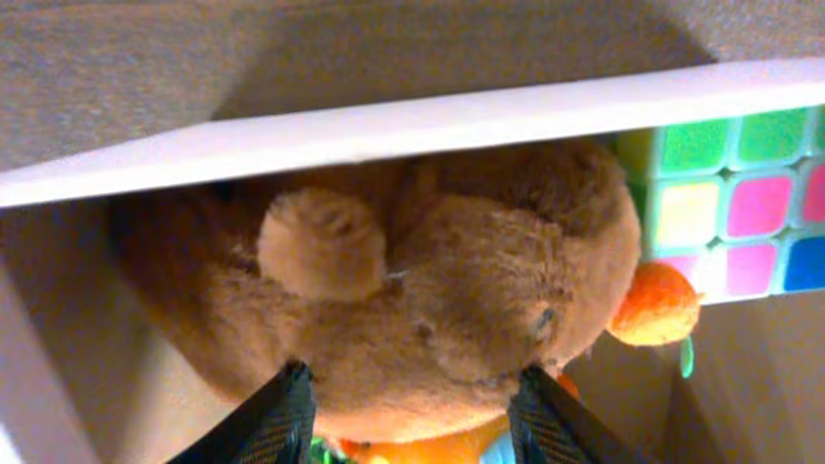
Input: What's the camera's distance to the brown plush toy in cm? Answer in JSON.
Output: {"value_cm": 8.9}
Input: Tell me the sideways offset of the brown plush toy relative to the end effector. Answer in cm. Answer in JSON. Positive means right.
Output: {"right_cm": 0.3}
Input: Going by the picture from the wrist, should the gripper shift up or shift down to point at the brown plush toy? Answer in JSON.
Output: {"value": "up"}
